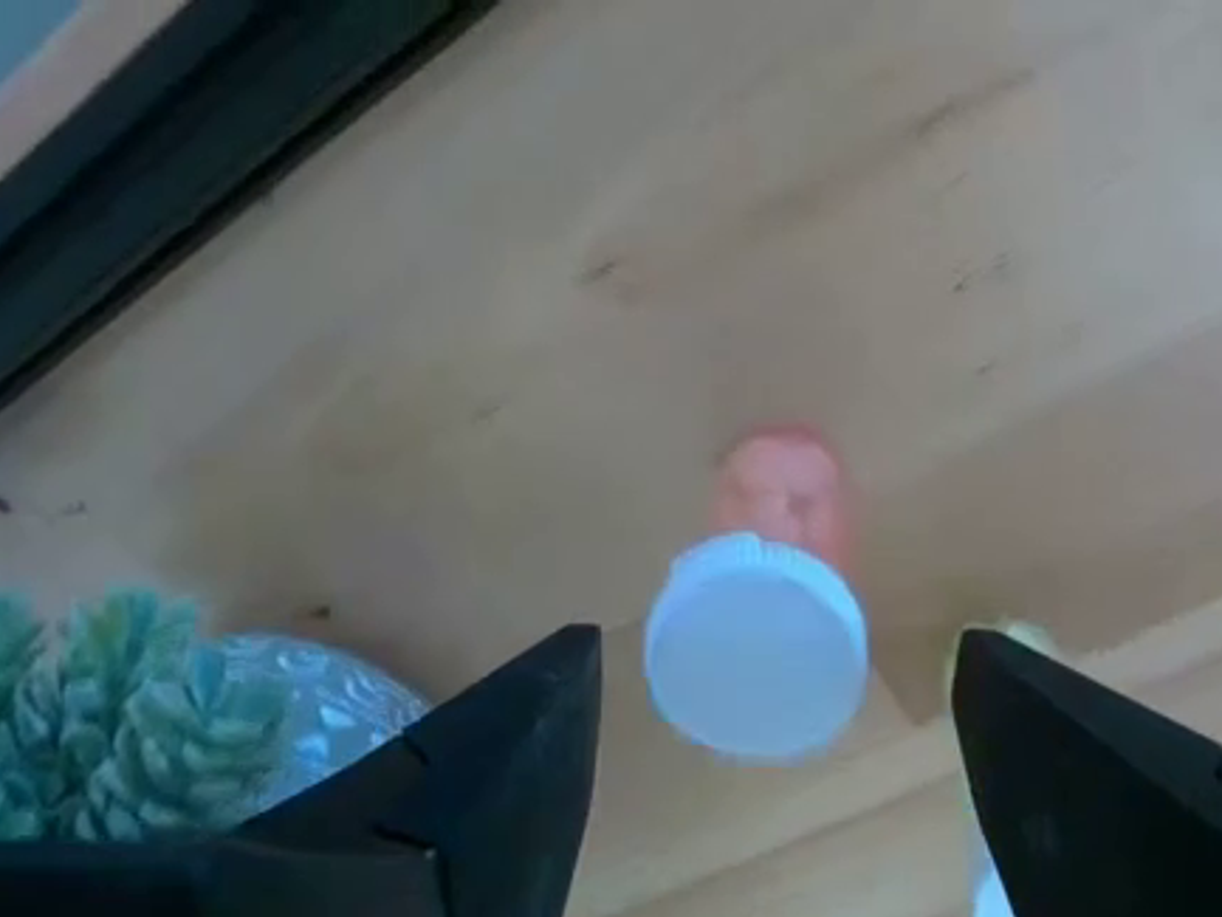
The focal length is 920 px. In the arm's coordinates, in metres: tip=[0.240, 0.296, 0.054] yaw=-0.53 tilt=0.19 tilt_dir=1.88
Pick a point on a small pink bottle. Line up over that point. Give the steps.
Small pink bottle: pixel (757, 627)
Spot straight below the gripper: (783, 675)
Gap right in the picture ≈ -0.002 m
Gap up in the picture ≈ 0.008 m
Picture right, in the arm's axes = (cos(yaw), sin(yaw)) = (cos(-0.53), sin(-0.53)) = (0.863, -0.506)
Picture up, in the arm's axes = (-sin(yaw), cos(yaw)) = (0.506, 0.863)
Move = gap right · picture right + gap up · picture up = -0.002 · (0.863, -0.506) + 0.008 · (0.506, 0.863) = (0.002, 0.008) m
Goal = tip + move = (0.240, 0.296) + (0.002, 0.008) = (0.242, 0.304) m
Length of the move = √(0.002² + 0.008²) = 0.008 m
Lined up before moving (within 0.02 m)? 0.008 < 0.02, so yes
